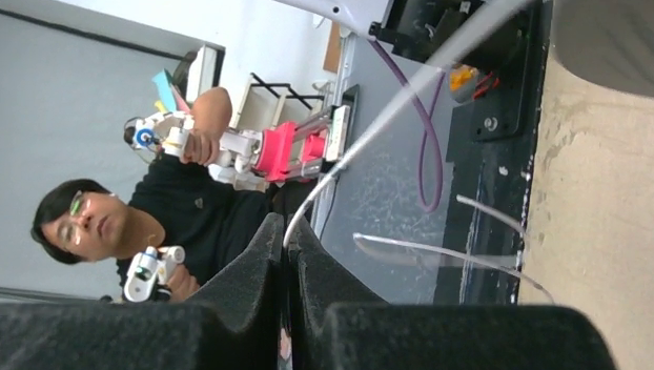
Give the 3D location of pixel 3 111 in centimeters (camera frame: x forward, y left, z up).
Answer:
(240.0, 181.9, 41.0)

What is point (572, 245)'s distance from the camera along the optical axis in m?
0.372

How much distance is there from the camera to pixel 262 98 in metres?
2.652

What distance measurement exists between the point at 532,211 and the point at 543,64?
13.8 cm

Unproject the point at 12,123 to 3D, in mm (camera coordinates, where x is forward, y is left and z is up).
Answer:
(2410, 1774, 346)

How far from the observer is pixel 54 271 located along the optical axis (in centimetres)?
242.8

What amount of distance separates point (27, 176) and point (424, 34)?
2.672m

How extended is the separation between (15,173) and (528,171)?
2747 mm

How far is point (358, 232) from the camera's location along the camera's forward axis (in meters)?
0.736

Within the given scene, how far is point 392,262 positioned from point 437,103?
214mm

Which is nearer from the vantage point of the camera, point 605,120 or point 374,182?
point 605,120

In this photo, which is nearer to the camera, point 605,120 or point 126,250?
point 605,120

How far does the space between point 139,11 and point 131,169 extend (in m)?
0.933

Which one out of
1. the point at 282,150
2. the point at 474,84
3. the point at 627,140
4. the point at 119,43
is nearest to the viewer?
the point at 627,140

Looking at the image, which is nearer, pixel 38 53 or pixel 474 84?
pixel 474 84

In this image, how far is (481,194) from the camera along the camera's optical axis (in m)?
0.478

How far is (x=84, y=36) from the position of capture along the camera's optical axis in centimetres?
260.6

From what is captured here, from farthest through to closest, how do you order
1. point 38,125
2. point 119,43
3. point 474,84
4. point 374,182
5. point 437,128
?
point 119,43, point 38,125, point 374,182, point 437,128, point 474,84

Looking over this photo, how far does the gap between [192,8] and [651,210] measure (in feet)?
9.145

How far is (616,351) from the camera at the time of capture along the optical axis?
1.060 feet

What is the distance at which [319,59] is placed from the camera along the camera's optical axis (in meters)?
2.918

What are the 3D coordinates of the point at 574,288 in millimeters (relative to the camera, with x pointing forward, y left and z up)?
(362, -187, -78)

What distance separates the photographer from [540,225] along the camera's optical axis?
405 millimetres
